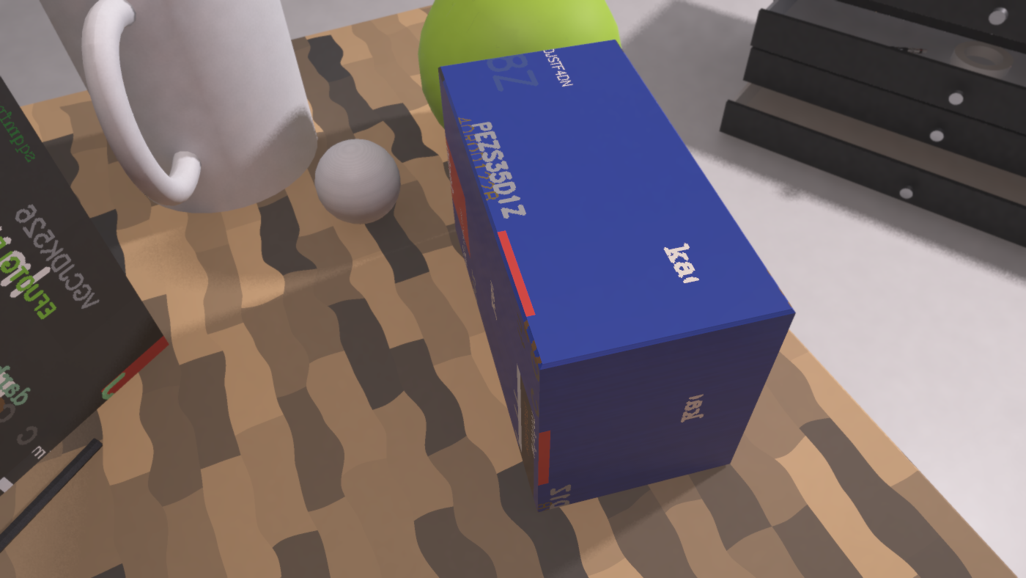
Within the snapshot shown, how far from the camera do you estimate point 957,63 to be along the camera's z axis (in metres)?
1.532

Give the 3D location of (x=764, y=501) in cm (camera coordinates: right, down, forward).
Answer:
(7.3, 6.2, 21.2)

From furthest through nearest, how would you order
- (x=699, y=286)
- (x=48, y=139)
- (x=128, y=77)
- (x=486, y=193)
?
(x=48, y=139)
(x=128, y=77)
(x=486, y=193)
(x=699, y=286)

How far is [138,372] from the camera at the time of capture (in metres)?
0.246

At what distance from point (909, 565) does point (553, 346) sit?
125mm

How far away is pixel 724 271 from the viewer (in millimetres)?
172

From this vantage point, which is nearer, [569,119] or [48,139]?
[569,119]

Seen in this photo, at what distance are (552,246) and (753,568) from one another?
0.106 meters

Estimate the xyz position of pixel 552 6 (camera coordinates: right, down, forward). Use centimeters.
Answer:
(1.4, -10.1, 26.0)

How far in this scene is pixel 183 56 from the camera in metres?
0.247

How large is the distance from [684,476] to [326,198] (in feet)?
0.528

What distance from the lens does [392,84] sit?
35.6 centimetres

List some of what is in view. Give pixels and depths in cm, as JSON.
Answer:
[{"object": "mug", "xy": [193, 95], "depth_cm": 25.8}, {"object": "ball", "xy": [358, 181], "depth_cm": 26.8}]

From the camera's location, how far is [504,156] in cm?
20.2

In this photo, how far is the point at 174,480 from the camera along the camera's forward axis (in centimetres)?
22.0

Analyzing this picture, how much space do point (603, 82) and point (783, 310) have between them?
97 millimetres

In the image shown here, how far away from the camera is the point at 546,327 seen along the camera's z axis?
6.39 inches

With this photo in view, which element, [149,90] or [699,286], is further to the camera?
[149,90]
